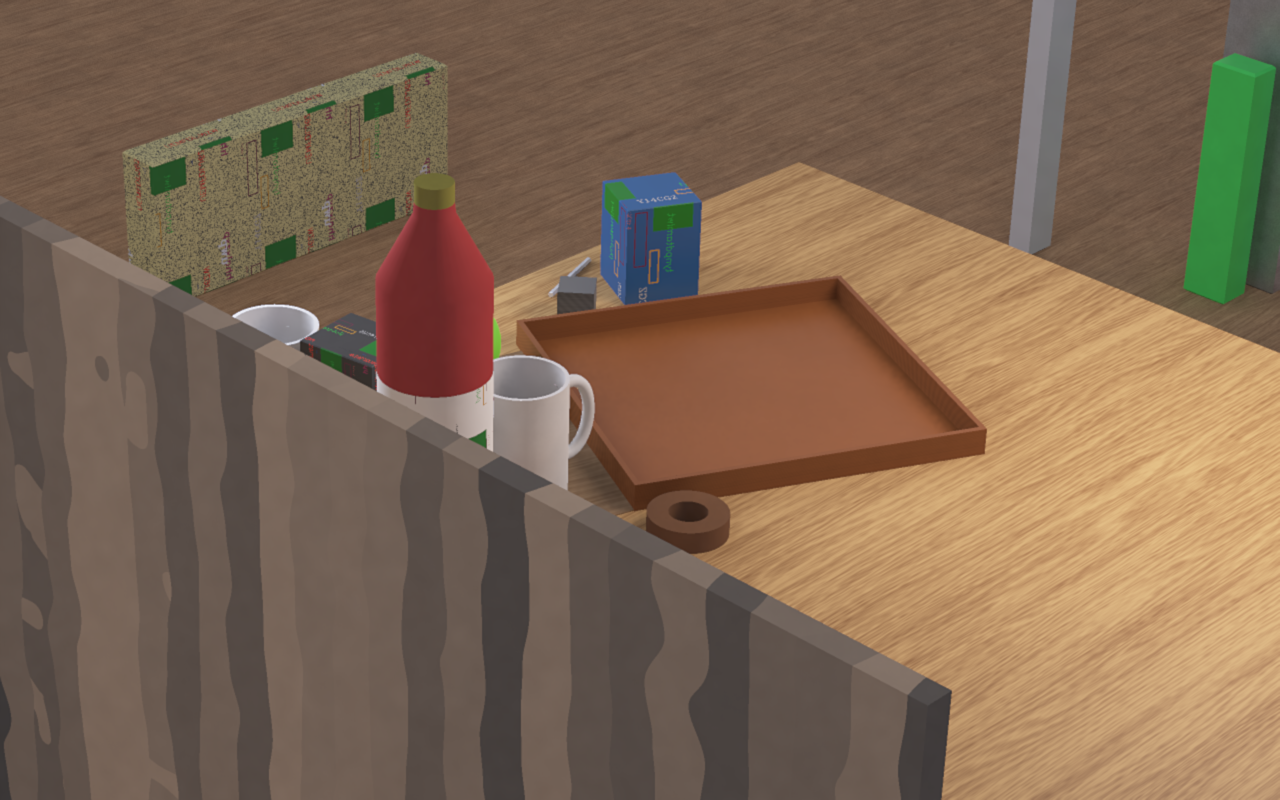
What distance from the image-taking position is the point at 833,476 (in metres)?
2.395

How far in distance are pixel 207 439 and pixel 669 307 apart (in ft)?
2.600

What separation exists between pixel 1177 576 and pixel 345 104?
248.8 centimetres

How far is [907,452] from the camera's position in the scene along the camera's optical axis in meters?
2.411

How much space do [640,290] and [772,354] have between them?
0.153 metres

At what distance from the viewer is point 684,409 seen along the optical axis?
8.160 ft

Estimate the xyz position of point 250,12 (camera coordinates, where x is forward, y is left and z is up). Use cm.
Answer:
(550.1, 73.3, 72.9)

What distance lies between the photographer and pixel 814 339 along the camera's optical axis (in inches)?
102.72

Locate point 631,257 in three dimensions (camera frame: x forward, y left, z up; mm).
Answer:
(2641, 8, 129)

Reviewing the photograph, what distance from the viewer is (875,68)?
5346 millimetres

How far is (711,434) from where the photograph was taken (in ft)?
8.039

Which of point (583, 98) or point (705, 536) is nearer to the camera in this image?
point (705, 536)

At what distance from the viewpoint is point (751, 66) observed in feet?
17.508

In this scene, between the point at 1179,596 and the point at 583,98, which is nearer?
the point at 1179,596

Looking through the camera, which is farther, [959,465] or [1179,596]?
[959,465]

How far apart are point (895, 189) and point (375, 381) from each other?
2.689 metres

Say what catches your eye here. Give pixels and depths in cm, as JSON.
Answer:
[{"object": "block", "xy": [576, 294], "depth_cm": 261.1}]

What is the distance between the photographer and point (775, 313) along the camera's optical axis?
2.652 meters
